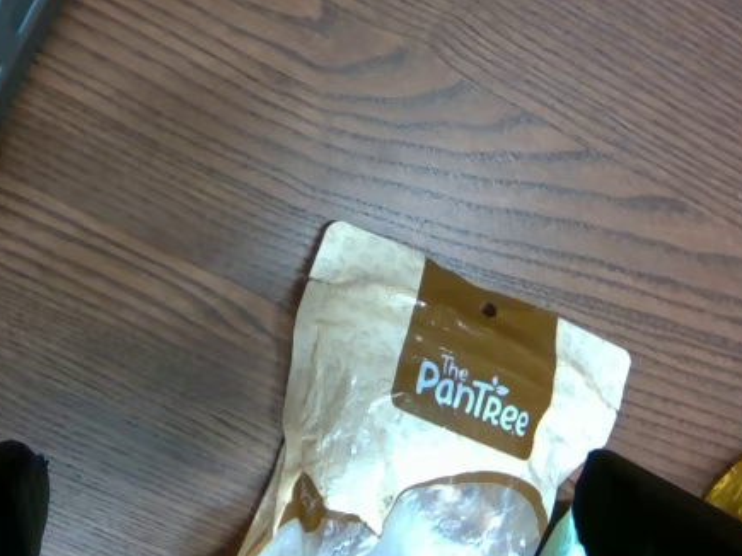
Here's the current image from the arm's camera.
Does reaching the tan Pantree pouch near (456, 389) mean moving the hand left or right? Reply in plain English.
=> Aligning the TCP with the tan Pantree pouch near (456, 389) requires a shift to the right.
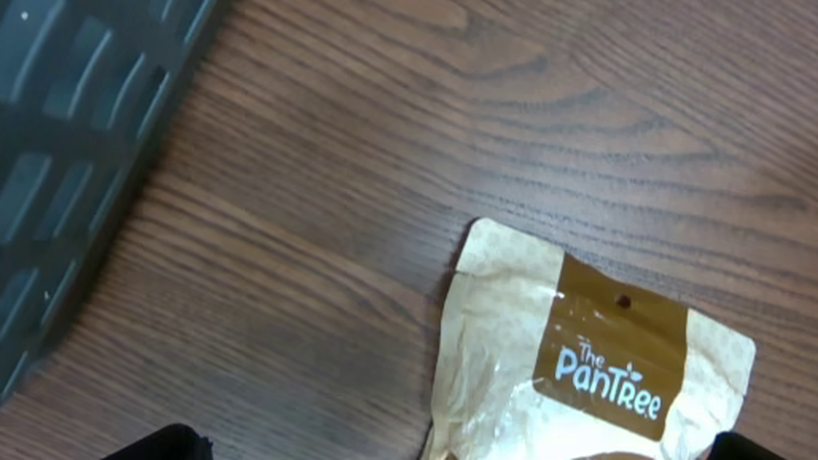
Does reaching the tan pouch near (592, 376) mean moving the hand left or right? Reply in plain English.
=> Aligning the TCP with the tan pouch near (592, 376) requires a shift to the right.
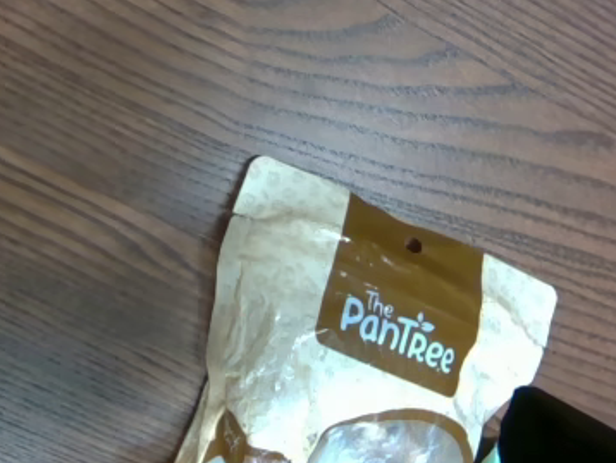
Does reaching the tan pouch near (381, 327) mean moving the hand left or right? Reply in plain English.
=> Aligning the TCP with the tan pouch near (381, 327) requires a shift to the right.
